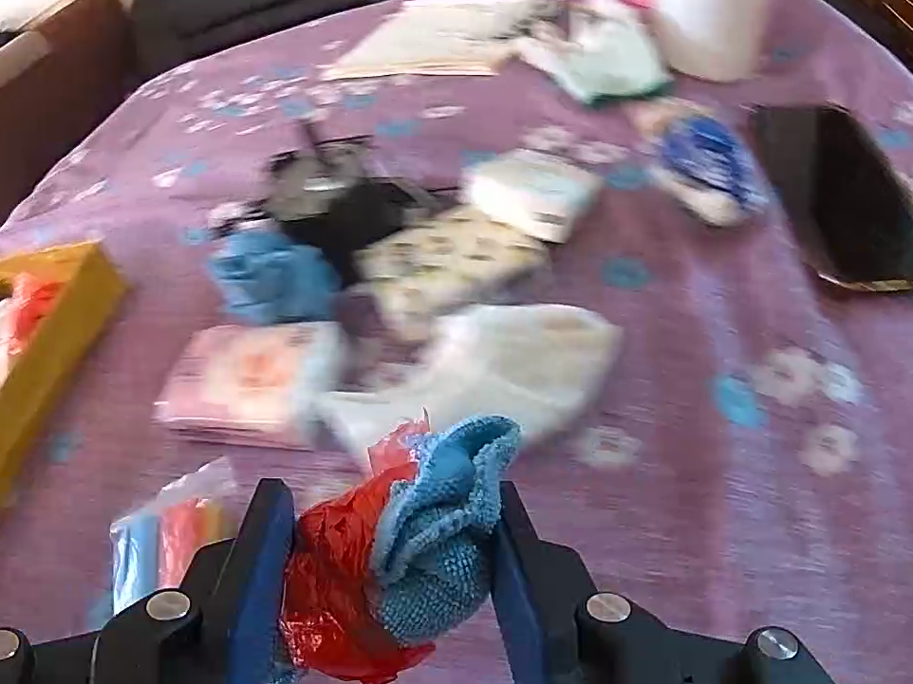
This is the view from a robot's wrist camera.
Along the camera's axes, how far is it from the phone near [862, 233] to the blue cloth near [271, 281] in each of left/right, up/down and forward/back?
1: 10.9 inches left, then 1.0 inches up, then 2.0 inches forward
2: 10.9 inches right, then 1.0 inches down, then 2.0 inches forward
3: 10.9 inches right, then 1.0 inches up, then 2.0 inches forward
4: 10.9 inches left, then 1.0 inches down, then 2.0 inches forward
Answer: 4
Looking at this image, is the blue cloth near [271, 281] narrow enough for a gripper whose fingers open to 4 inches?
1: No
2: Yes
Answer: 2
